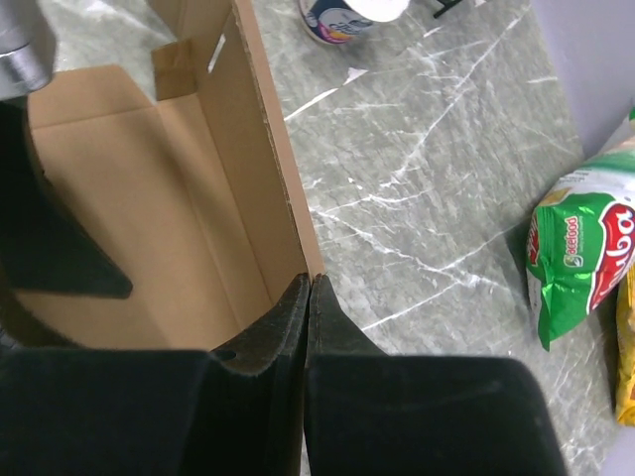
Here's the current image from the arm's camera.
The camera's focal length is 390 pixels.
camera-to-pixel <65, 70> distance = 225 mm
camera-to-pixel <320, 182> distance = 312 mm
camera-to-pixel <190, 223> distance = 259 mm
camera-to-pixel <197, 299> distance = 260 mm
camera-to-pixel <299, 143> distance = 303 mm
